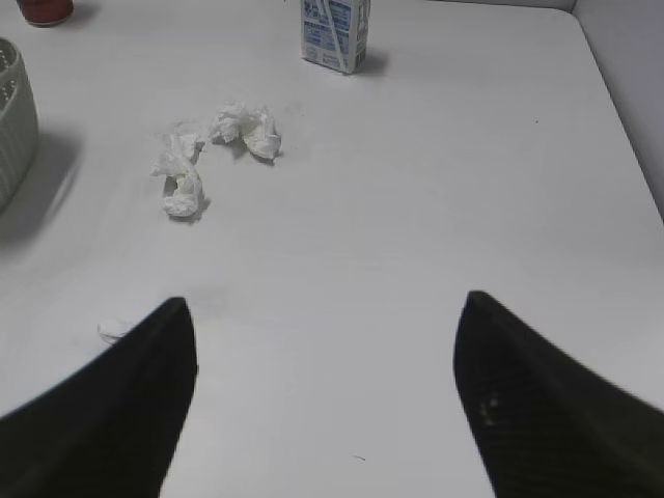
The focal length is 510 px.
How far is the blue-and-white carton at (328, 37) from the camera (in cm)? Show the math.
True size ≈ 6.9 cm
Edges: (301, 37), (366, 37)
Apparent size = 366 - 301 = 65 px
Depth = focal length · true size / apparent size = 510 · 6.9 / 65 = 54.1 cm
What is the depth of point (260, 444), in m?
0.31
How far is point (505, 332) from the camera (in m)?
0.10
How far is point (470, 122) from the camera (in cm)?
50.1
